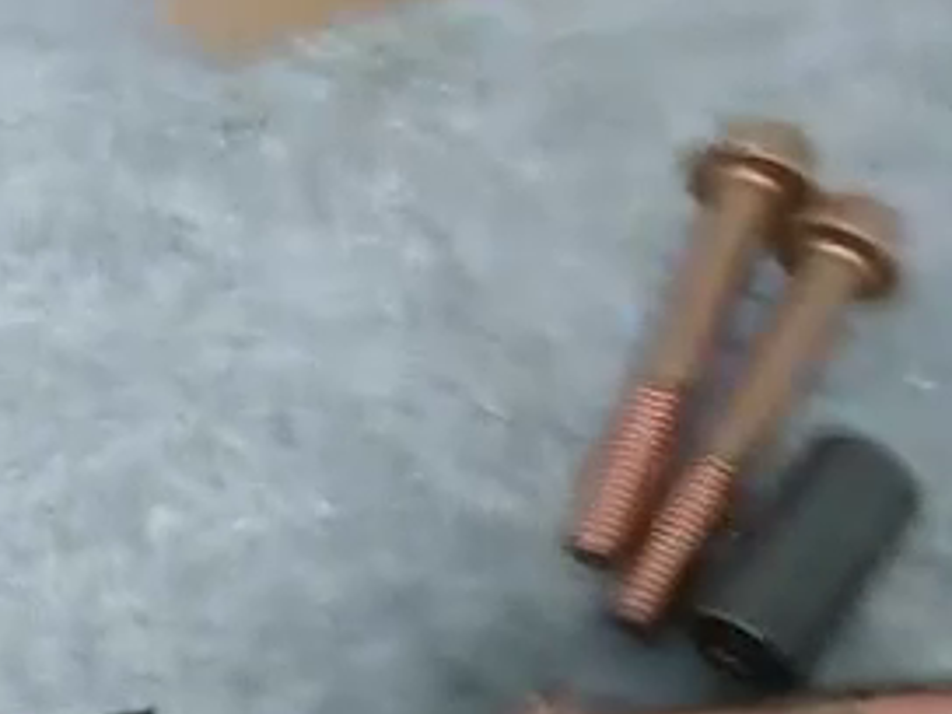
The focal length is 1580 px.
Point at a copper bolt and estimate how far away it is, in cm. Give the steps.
Location: (754, 176)
Opposite edges: (567, 536), (777, 125)
Size in pixels = sqrt((777 - 567)^2 + (536 - 125)^2) = 462 px
Actual size ≈ 7.1 cm
Distance from the camera = focal length * actual size / size in pixels = 1580 * 7.1 / 462 = 24.3 cm
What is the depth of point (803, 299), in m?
0.233
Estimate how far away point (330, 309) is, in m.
0.255
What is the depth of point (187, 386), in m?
0.253
